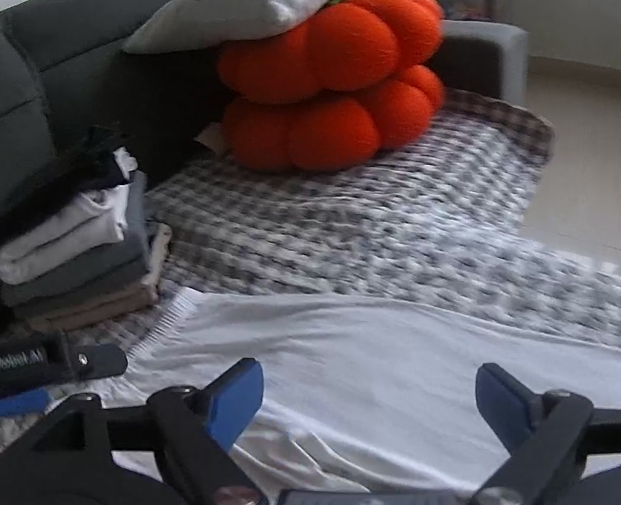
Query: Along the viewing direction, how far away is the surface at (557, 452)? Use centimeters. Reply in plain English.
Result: Its depth is about 6.0 cm.
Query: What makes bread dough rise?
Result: Yeast
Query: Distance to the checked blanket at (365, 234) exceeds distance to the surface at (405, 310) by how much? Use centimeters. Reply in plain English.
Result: My estimate is 12.0 cm.
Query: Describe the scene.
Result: A gripper with blue-tipped fingers is over a white cloth spread out on a checked cover. A stack of folded clothes sits to the left, and puffy orange cushions are piled against a dark sofa at the back. Pale floor shows at the right.
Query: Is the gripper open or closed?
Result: The gripper is open, with its two fingers wide apart.
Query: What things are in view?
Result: In view are a dark sofa, a checked cover, orange pumpkin-shaped cushions, a pale pillow, a stack of folded clothes, a white cloth and a gripper.
